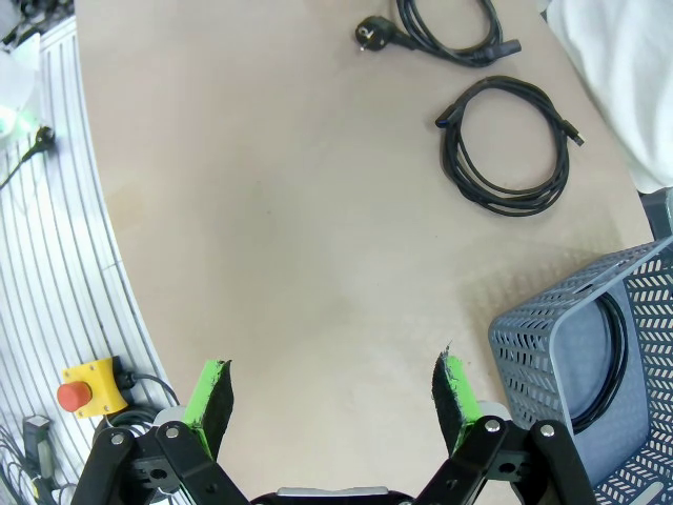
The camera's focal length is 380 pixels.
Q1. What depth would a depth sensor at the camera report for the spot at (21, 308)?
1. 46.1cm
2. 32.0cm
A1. 1. 46.1cm

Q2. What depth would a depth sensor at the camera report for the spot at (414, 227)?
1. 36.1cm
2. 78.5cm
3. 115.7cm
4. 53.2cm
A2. 1. 36.1cm

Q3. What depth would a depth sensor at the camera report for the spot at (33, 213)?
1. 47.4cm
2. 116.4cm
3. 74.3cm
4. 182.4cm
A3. 1. 47.4cm

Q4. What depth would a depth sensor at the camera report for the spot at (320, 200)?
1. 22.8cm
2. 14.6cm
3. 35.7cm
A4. 3. 35.7cm

